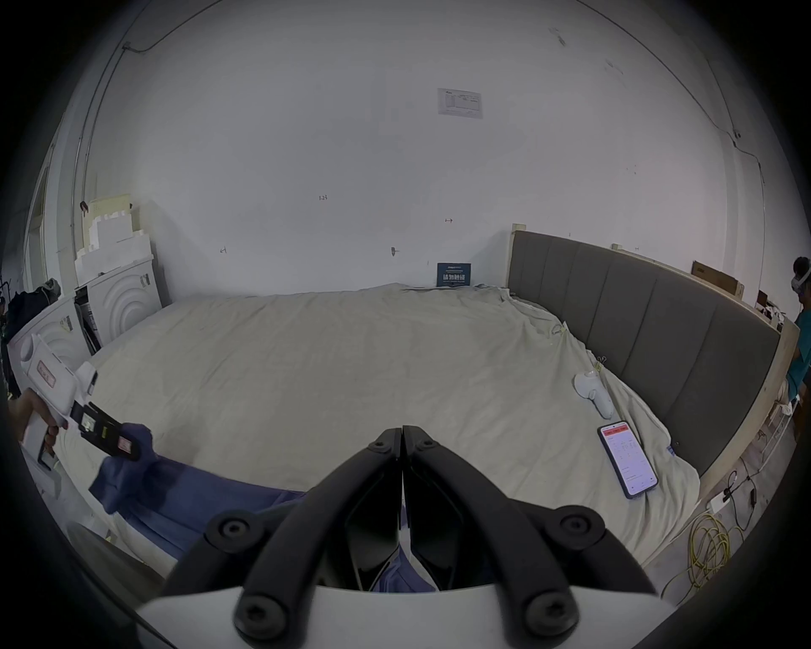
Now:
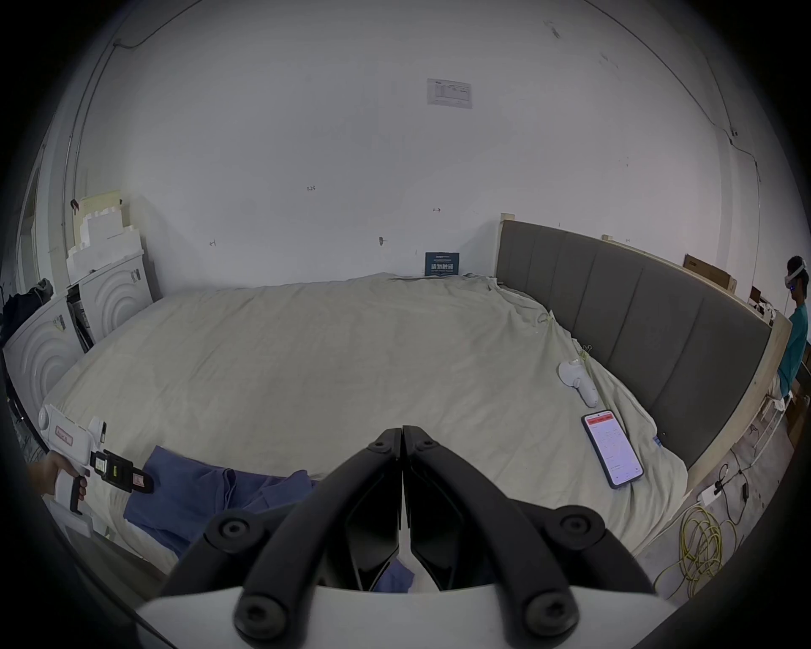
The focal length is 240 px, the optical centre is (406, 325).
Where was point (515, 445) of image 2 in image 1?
[533, 458]
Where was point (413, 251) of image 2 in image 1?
[424, 262]
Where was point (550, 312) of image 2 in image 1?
[564, 323]
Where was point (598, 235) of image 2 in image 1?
[607, 245]
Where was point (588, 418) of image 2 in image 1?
[604, 430]
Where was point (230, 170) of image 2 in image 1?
[241, 178]
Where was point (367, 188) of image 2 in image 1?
[379, 198]
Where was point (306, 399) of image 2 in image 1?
[321, 412]
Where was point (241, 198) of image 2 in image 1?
[253, 206]
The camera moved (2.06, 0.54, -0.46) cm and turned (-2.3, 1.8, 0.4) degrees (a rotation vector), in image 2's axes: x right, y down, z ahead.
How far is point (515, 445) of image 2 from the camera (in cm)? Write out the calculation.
Match in image 1: (533, 458)
Lens distortion: too large to triangulate
Depth by eye ≈ 33.9 cm
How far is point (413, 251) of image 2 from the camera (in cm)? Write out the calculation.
Match in image 1: (424, 262)
Lens distortion: small
Corrected for the turn = (424, 262) rotated by (2.3, -1.8, -0.4) degrees = (416, 252)
Shift in x = 416 − 413 = 3 px, too small to triangulate
Depth by eye ≈ 117.2 cm
